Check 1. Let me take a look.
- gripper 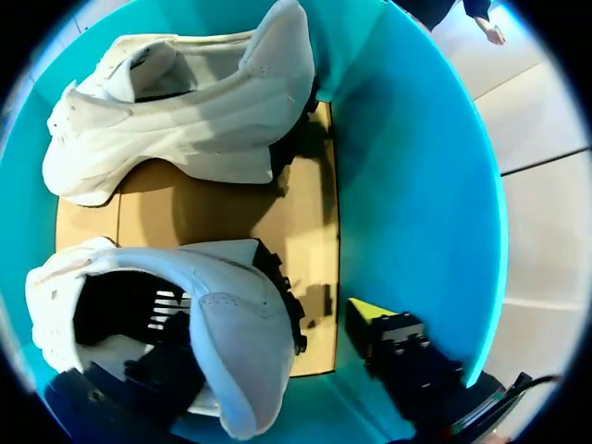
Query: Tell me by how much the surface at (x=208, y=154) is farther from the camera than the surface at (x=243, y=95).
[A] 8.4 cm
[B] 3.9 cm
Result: [B]
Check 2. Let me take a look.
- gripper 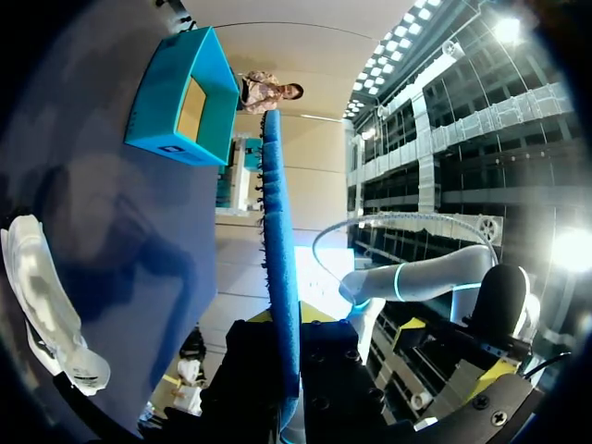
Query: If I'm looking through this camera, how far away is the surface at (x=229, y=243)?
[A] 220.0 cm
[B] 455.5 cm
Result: [A]
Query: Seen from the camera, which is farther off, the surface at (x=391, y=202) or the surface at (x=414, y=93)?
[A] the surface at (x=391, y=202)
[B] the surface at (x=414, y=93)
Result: [A]
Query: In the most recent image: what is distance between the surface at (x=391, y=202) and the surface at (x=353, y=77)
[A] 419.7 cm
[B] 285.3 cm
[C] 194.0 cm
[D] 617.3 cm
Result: [A]
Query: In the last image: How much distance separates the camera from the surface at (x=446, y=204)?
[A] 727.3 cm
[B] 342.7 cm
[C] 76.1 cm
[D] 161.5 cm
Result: [B]
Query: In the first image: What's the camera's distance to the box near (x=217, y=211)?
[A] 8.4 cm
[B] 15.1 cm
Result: [B]
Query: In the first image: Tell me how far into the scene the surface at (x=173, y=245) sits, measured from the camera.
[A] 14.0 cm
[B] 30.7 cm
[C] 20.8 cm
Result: [A]
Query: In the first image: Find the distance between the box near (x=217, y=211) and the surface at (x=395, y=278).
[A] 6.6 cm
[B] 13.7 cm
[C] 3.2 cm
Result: [B]
